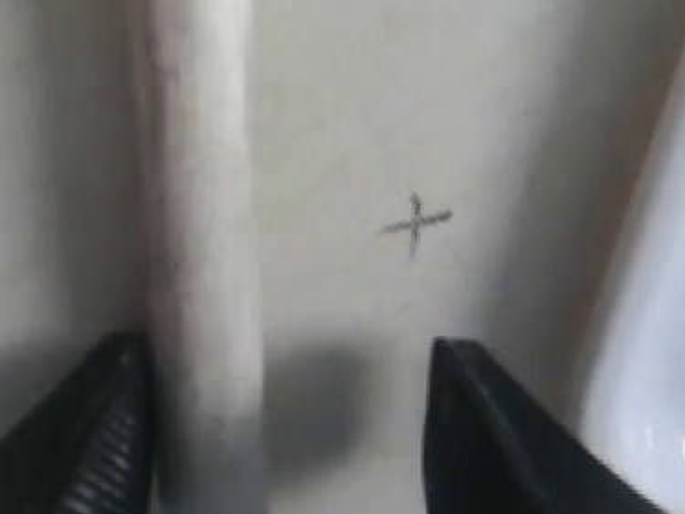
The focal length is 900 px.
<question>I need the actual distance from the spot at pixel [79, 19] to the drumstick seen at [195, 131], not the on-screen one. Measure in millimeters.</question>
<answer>It's about 17 millimeters.</answer>
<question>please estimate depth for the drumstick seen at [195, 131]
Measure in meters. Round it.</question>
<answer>I'd say 0.09 meters.</answer>
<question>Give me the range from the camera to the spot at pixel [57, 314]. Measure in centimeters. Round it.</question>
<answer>The depth is 11 centimeters.</answer>
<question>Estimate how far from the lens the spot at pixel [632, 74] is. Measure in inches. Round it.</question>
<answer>Depth: 4 inches.</answer>
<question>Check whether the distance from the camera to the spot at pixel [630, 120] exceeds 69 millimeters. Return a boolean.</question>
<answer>True</answer>
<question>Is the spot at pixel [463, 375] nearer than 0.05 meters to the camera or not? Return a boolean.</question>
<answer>False</answer>
